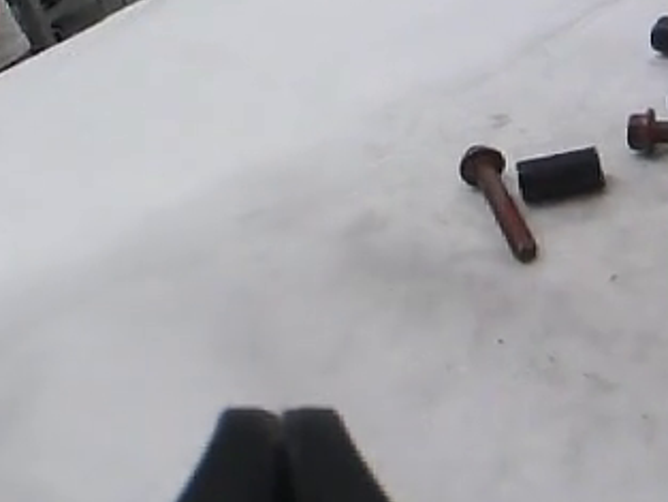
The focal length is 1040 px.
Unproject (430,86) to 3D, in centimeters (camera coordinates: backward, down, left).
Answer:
(-54.1, -8.5, -5.0)

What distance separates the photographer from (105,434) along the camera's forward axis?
0.392 meters

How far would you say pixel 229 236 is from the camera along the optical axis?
0.480 meters

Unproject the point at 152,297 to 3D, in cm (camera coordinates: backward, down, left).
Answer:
(-45.5, 2.0, 7.9)

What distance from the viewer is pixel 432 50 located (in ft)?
1.881

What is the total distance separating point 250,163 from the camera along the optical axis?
0.529 metres

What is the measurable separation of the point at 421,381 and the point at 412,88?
0.217m

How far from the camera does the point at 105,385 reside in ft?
1.364

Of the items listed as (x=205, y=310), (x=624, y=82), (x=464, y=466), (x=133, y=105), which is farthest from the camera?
(x=133, y=105)

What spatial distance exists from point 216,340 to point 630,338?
158 mm

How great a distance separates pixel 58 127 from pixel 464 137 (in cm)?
26.6

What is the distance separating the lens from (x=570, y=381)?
35.3cm

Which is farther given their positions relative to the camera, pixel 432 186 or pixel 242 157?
pixel 242 157

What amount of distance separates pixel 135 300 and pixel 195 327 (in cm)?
4.3

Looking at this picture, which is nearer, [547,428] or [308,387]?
[547,428]

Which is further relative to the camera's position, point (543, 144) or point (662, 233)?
point (543, 144)

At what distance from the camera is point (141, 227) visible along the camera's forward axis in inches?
19.92

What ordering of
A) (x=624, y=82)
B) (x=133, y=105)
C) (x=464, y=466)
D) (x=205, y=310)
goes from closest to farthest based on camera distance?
(x=464, y=466) → (x=205, y=310) → (x=624, y=82) → (x=133, y=105)

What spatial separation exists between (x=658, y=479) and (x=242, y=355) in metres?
0.162

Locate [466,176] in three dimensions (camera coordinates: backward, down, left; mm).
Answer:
(-459, -33, -57)

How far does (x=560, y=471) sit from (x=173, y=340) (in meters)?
0.170

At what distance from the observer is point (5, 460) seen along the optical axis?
1.296 feet

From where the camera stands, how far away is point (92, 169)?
1.870 feet
